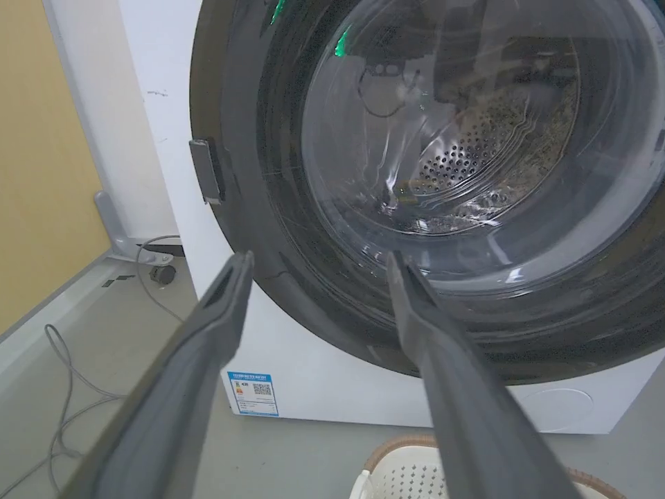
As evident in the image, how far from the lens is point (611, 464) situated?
507 mm

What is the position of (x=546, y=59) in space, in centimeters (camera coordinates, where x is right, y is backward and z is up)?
(19.5, -29.9, 17.3)

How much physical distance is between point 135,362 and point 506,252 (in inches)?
29.47

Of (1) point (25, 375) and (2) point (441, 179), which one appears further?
(1) point (25, 375)

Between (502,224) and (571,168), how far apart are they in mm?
87

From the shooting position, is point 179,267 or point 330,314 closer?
point 330,314

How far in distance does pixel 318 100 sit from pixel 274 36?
72 millimetres

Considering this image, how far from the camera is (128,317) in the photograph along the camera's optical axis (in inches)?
33.55

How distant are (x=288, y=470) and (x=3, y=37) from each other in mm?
1002

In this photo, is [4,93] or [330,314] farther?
[4,93]

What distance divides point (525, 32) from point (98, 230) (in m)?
1.059

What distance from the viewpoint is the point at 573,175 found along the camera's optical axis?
0.347 meters

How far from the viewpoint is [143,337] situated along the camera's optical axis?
78.9 centimetres

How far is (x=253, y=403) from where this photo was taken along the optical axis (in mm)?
553

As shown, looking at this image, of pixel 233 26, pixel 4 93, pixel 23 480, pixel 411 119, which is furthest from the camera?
pixel 4 93

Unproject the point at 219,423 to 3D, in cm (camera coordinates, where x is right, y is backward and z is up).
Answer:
(-20.0, -59.5, -30.7)

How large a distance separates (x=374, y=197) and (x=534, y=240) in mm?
183

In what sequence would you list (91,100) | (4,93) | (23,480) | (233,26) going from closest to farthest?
(233,26), (23,480), (4,93), (91,100)

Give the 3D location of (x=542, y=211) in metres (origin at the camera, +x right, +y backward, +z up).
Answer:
(0.228, -0.369, 0.041)

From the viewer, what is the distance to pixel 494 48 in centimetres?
29.8

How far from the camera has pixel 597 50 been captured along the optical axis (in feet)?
0.918

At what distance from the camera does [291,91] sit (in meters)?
0.298

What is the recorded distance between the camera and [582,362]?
0.345m
